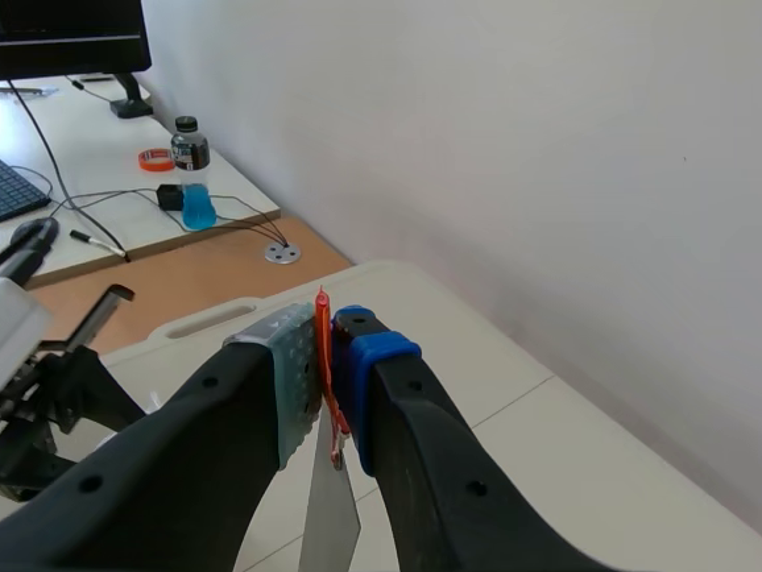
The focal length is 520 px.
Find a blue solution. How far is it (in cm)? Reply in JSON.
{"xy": [199, 211], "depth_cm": 108.0}
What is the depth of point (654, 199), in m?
0.54
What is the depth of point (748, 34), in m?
0.43
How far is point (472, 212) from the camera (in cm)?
75.6
